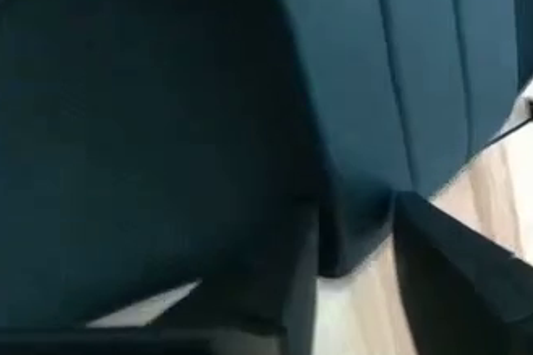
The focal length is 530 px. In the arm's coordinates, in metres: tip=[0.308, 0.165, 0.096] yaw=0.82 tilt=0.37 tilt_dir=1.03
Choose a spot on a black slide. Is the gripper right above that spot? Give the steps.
Black slide: pixel (4, 196)
Where the gripper would land: (361, 206)
Error right in the picture: about -0.074 m
Error up in the picture: about -0.003 m
Picture right, in the arm's axes = (cos(yaw), sin(yaw)) = (cos(0.82), sin(0.82)) = (0.682, 0.731)
Picture up, in the arm's axes = (-sin(yaw), cos(yaw)) = (-0.731, 0.682)
Move = error right * picture right + error up * picture up = -0.074 * (0.682, 0.731) + (-0.003) * (-0.731, 0.682) = (-0.048, -0.056) m
Goal = tip + move = (0.308, 0.165) + (-0.048, -0.056) = (0.260, 0.109) m
Length of the move = sqrt((-0.048)^2 + (-0.056)^2) = 0.074 m
Lined up (within 0.02 m)? 0.074 >= 0.02, so no
